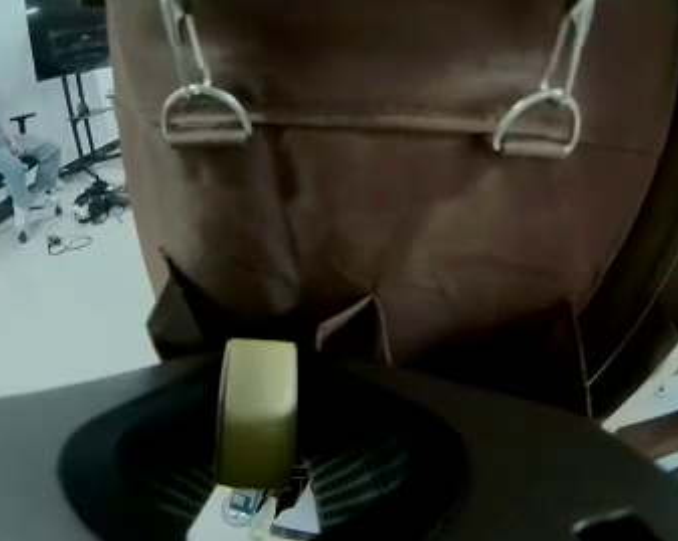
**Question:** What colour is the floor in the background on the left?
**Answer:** White

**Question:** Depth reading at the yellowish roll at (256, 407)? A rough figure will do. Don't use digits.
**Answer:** Nine centimetres.

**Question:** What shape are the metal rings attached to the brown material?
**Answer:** The metal rings are shaped like the letter D.

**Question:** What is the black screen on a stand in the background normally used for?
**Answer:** Displaying video or images

